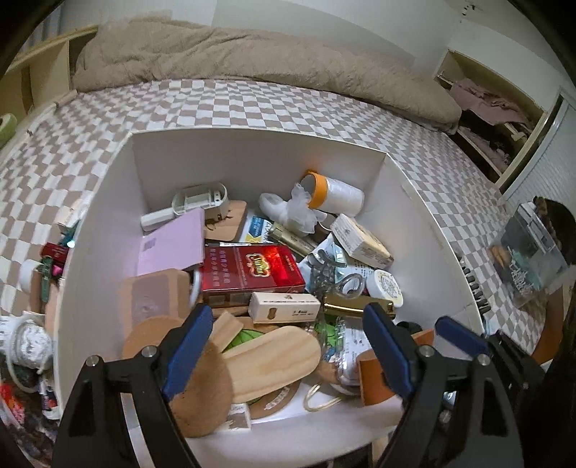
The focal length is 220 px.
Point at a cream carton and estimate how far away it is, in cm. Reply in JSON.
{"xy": [284, 306], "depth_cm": 16.8}
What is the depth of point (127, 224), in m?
0.179
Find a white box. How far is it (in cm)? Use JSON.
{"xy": [252, 158], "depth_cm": 22.5}
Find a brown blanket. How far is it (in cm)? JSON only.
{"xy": [252, 61], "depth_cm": 59.5}
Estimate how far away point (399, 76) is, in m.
0.729
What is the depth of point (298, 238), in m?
0.255
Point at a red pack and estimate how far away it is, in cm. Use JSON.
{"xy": [252, 270], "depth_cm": 18.8}
